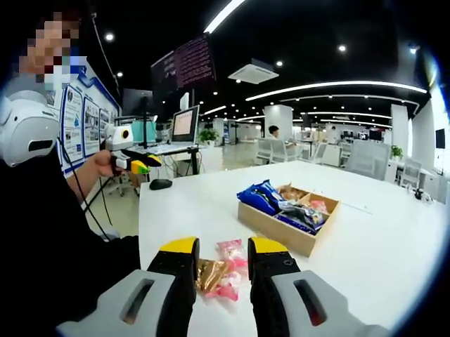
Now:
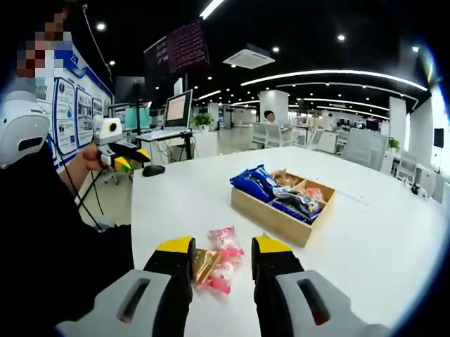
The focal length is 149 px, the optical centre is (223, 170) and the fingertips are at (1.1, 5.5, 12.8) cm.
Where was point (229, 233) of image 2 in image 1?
[236, 244]
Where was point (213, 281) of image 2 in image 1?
[221, 289]
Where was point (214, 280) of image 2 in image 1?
[222, 288]
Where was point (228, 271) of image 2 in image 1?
[235, 279]
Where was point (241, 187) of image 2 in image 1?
[247, 202]
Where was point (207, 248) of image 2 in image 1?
[214, 258]
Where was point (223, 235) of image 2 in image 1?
[231, 247]
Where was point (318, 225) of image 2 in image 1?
[322, 235]
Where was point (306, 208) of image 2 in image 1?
[310, 220]
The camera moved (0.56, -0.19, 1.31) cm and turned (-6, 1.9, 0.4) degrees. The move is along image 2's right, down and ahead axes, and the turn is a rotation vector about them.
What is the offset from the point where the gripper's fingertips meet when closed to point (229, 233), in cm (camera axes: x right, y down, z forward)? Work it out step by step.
In image 1: (236, 244)
Lens distortion: small
Corrected for the turn = (236, 244) rotated by (6, -1.9, -0.4) degrees = (231, 225)
Disparity in y = 225 − 233 = -8 px, too small to triangulate
Estimated depth ≈ 23.5 cm
Right of the camera ≈ 1.0 cm
Down from the camera ≈ 10.6 cm
Offset = (right, down, depth) − fingertips = (1.0, 10.6, 23.5) − (1.1, 5.5, 12.8) = (-0.1, 5.1, 10.7) cm
Between the fingers? no
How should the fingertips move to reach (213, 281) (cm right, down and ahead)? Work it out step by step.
In image 1: (221, 289)
Lens distortion: too large to triangulate
Estimated depth ≈ 14.5 cm
Right of the camera ≈ -1.3 cm
Down from the camera ≈ 13.8 cm
Offset = (right, down, depth) − fingertips = (-1.3, 13.8, 14.5) − (1.1, 5.5, 12.8) = (-2.4, 8.3, 1.7) cm
Between the fingers? no
